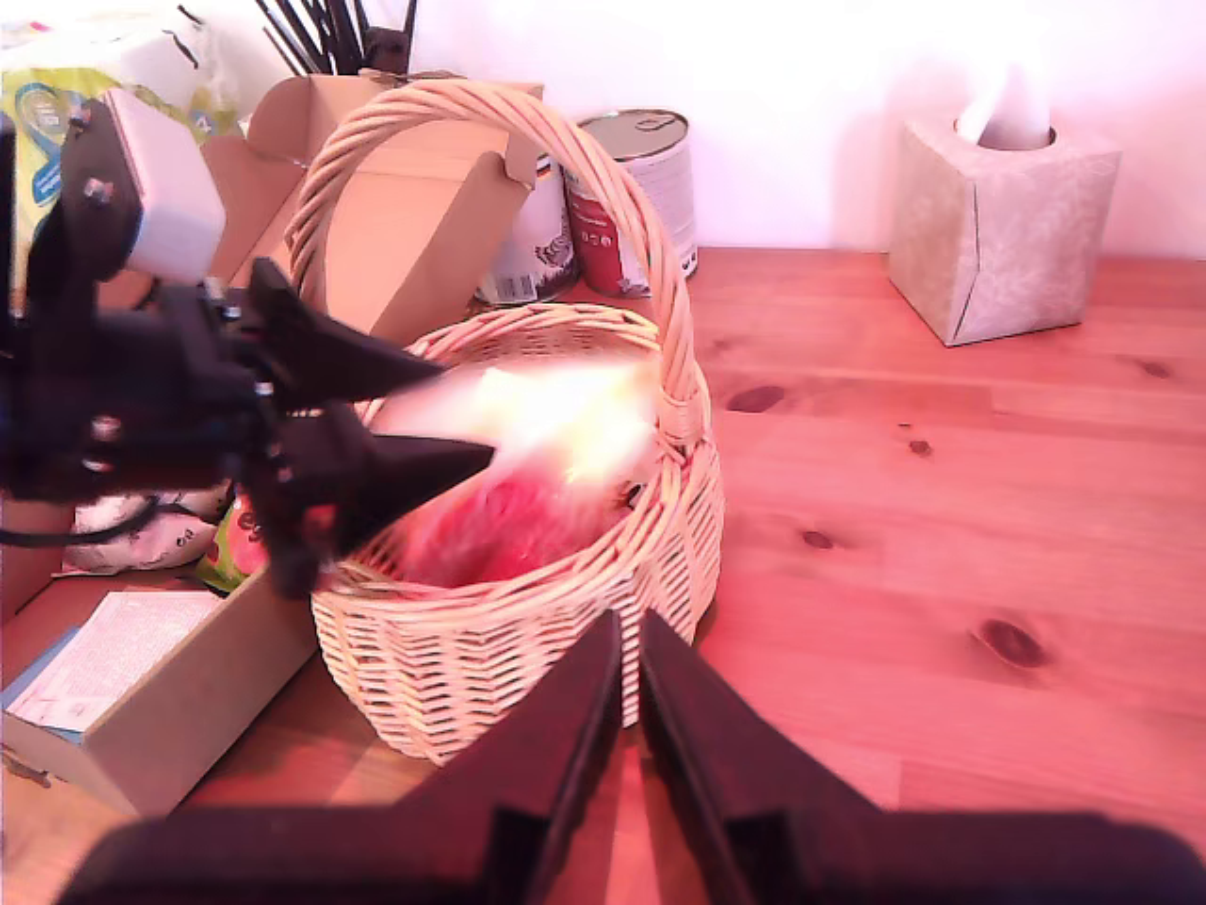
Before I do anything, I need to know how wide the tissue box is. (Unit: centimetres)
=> 13.8
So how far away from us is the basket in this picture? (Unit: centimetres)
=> 32.3
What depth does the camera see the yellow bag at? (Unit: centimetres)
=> 41.3
